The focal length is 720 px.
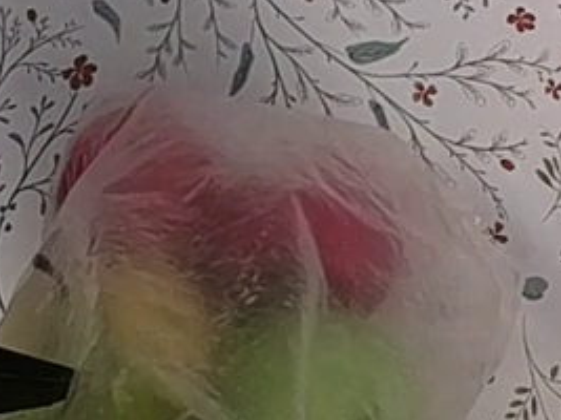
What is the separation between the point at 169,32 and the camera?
0.378 meters

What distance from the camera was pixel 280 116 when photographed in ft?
1.189

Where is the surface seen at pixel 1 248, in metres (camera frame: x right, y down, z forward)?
(-0.140, 0.021, 0.342)

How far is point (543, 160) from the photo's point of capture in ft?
1.185

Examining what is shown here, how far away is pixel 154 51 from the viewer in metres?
0.374

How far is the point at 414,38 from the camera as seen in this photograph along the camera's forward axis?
380 mm

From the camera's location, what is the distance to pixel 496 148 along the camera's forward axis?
0.362m

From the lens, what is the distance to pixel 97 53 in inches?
14.72

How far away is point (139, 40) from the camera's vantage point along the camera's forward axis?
14.82 inches

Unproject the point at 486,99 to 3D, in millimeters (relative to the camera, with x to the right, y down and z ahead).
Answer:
(111, -58, 370)

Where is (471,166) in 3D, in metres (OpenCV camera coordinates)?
(0.098, -0.021, 0.359)

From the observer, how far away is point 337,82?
1.218ft
